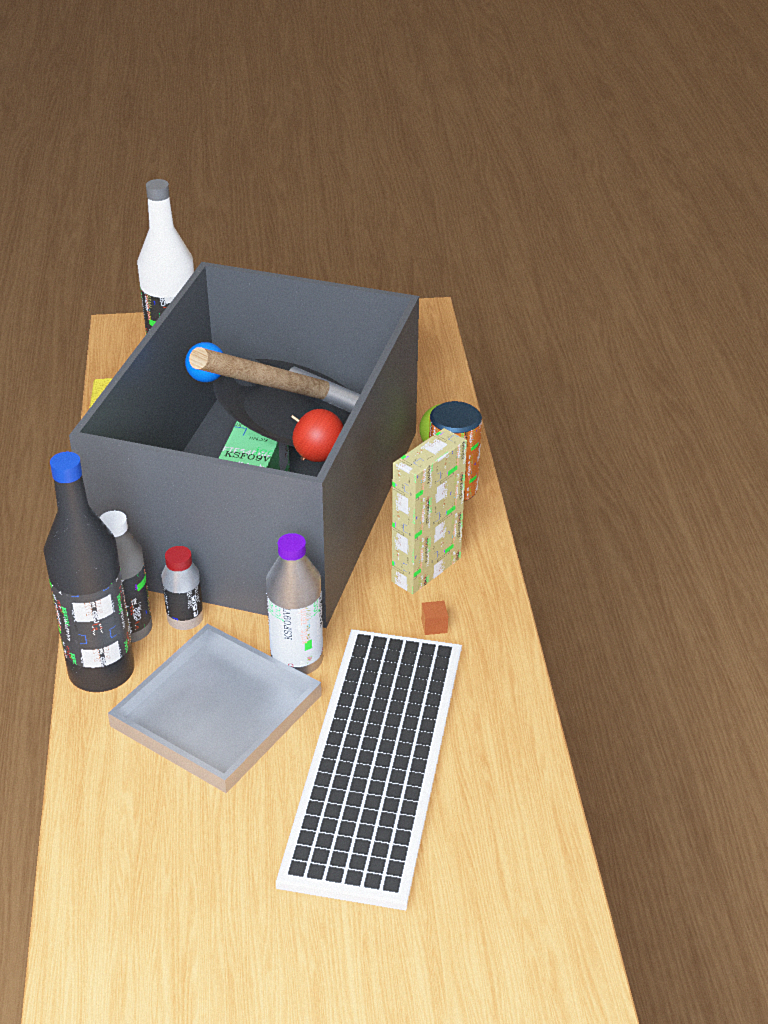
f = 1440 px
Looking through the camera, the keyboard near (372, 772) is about one hundred fifty-one centimetres away.
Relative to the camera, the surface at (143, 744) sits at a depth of one hundred fifty-six centimetres.
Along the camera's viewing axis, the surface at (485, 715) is one hundred sixty centimetres out.
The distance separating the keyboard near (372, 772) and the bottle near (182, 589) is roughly thirty-two centimetres.
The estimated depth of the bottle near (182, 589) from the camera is one hundred sixty-six centimetres.
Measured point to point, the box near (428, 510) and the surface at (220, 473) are twenty-five centimetres apart.
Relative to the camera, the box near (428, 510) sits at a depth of one hundred sixty-eight centimetres.
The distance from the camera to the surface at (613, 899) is two hundred twenty-three centimetres.
